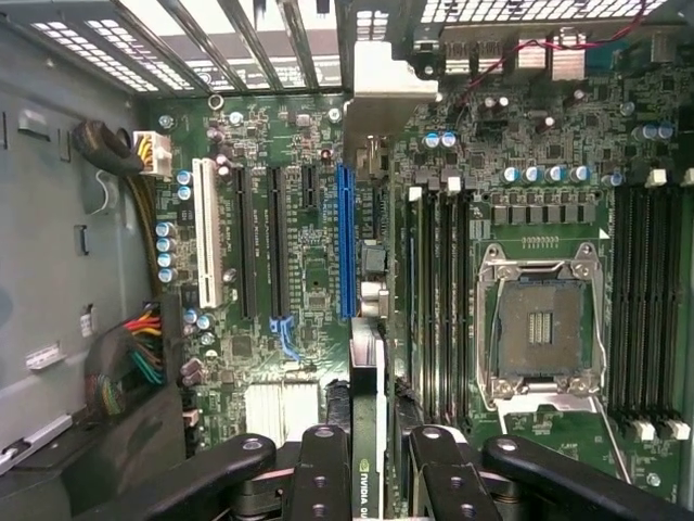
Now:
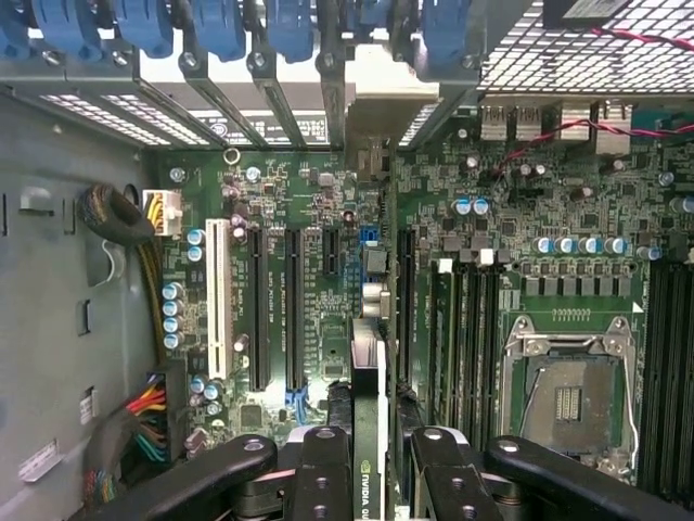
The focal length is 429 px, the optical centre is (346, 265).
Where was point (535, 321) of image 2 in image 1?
[505, 249]
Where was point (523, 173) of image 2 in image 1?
[487, 105]
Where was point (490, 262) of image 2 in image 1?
[458, 189]
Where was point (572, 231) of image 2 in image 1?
[538, 162]
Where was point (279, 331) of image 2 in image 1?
[264, 265]
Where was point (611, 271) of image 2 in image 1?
[577, 200]
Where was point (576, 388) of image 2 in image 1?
[547, 312]
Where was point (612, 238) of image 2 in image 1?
[576, 167]
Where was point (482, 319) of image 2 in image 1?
[454, 248]
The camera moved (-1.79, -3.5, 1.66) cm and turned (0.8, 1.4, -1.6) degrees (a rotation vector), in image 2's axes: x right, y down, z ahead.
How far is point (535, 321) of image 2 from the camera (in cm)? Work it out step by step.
In image 1: (505, 249)
Lens distortion: small
Without the rotation = (505, 249) rotated by (-0.8, -1.4, 1.6) degrees = (493, 259)
Shift in y = 259 − 321 = -62 px
Pixels from centre = 259 − 265 = -6 px
Depth = (focal length × move down − pixels from centre × move ahead) ÷ shift = (429 × (-3.5) − (-6) × 1.66) ÷ (-62) = (-1501.5 − (-9.96)) ÷ (-62) = -1491.54 ÷ (-62) = 24.1 cm
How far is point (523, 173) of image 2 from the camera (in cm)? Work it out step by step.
In image 1: (487, 105)
Lens distortion: small
Without the rotation = (487, 105) rotated by (-0.8, -1.4, 1.6) degrees = (479, 117)
Shift in y = 117 − 173 = -56 px
Pixels from centre = 117 − 265 = -148 px
Depth = (focal length × move down − pixels from centre × move ahead) ÷ shift = (429 × (-3.5) − (-148) × 1.66) ÷ (-56) = (-1501.5 − (-245.68)) ÷ (-56) = -1255.82 ÷ (-56) = 22.4 cm
